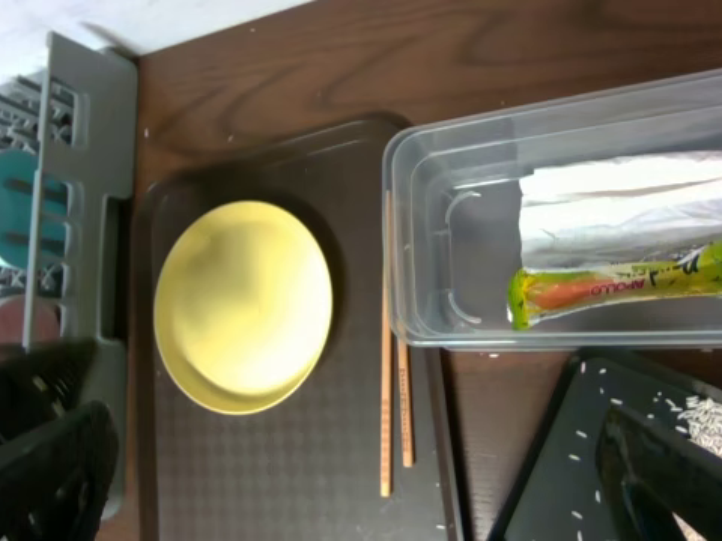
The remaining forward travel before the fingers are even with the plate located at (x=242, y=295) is 0.324 m.
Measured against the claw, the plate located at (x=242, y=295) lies left.
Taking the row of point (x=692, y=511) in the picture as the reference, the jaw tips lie above it.
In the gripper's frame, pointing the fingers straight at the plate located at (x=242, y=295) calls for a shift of 0.101 m left and 0.137 m down.
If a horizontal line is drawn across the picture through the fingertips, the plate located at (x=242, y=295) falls above it.
